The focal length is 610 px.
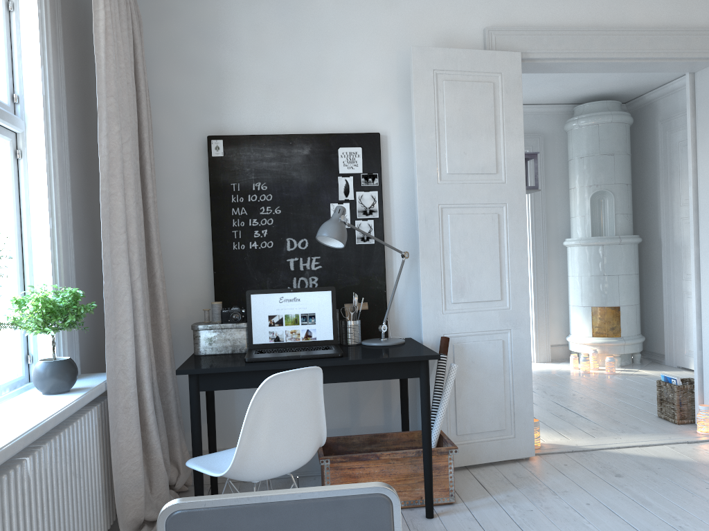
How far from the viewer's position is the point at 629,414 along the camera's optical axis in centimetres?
445

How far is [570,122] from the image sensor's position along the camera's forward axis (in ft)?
21.1

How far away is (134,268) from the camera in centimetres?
266

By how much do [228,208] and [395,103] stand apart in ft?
3.65

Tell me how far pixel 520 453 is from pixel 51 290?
8.53 feet

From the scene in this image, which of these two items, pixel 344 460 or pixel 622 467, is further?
pixel 622 467

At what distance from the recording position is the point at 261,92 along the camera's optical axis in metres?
3.41

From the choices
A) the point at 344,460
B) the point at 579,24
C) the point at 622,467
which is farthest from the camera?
the point at 579,24

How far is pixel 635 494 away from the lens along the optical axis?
118 inches

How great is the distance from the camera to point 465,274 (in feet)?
11.2

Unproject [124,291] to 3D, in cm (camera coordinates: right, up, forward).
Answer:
(-97, -6, 257)

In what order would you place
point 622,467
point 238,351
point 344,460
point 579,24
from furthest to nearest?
point 579,24 > point 622,467 > point 238,351 > point 344,460

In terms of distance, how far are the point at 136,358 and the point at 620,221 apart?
5205 mm

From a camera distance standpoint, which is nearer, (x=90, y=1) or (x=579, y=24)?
(x=90, y=1)

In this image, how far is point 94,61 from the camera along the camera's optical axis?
124 inches

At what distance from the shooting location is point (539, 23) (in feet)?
11.8

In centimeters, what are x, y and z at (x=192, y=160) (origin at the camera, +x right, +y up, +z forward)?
(-89, 64, 338)

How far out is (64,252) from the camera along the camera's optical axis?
2.55 meters

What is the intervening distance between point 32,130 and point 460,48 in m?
2.21

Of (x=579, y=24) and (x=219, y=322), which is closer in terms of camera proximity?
(x=219, y=322)

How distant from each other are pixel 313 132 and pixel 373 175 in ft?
1.37

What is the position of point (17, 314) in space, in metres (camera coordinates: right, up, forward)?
(-1.21, -0.14, 2.21)

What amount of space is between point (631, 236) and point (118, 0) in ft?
17.2
